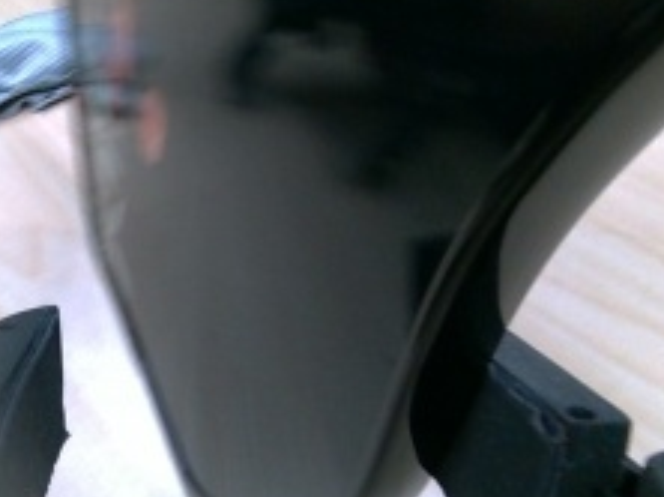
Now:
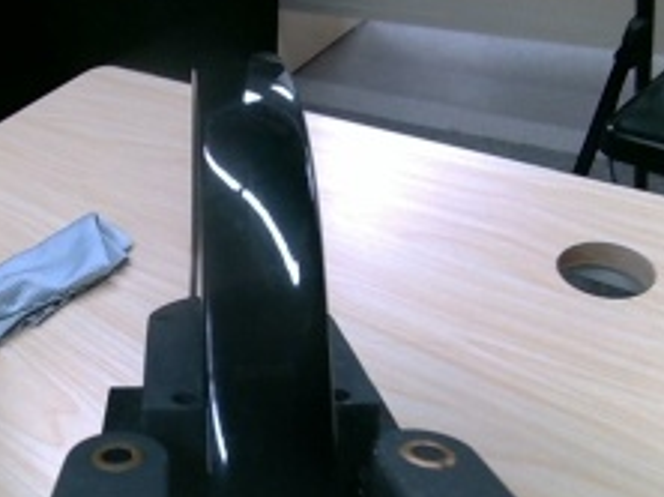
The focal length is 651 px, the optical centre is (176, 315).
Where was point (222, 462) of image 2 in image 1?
moved
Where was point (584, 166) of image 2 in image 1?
out of view
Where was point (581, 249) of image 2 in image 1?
out of view
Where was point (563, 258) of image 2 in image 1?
out of view
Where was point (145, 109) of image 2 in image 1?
out of view
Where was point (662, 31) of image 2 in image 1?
out of view
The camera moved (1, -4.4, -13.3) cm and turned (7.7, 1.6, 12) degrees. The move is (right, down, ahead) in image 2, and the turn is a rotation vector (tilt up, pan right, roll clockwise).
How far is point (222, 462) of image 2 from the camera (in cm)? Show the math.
Same point in image 1: it moved, so can't triangulate
Estimated depth ~ 7.8 cm
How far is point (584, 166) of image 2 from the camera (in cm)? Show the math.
Same point in image 1: out of view, so can't triangulate
Estimated depth ~ 95.7 cm
